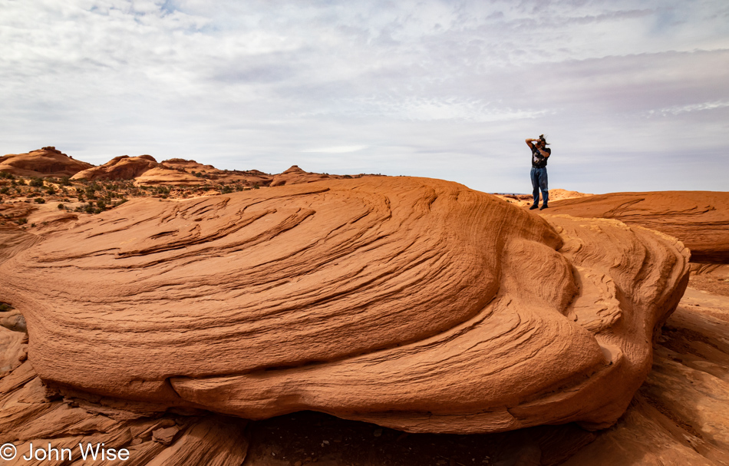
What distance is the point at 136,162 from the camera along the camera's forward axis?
4178 centimetres

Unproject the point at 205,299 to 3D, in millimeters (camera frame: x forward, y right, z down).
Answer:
(4137, -1794, 744)

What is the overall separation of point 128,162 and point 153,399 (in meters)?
45.9

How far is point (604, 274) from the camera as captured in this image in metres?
5.50

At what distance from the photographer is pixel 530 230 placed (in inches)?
243

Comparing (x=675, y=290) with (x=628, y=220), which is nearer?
(x=675, y=290)

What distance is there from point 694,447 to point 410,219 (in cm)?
403

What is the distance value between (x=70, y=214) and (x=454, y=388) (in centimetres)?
1170

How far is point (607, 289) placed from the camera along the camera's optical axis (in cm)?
506

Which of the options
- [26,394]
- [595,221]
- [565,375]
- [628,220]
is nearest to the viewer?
[565,375]

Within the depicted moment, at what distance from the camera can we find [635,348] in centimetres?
438

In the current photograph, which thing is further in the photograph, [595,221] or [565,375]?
[595,221]

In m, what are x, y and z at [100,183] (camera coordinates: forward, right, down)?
(27.94, -20.12, -3.80)

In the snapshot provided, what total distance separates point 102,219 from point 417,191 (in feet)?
21.2

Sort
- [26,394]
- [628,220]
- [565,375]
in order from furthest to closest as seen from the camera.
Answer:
[628,220] > [26,394] > [565,375]

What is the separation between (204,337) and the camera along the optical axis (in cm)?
372

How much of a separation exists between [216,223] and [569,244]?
6.13m

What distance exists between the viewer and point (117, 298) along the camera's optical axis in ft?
14.6

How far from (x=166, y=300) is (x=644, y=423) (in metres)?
5.69

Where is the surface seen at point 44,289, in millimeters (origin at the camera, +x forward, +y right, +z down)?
(5086, -4427, 787)

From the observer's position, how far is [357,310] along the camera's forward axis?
384 centimetres

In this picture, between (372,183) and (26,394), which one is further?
(372,183)

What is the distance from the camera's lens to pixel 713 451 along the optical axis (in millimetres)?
3891
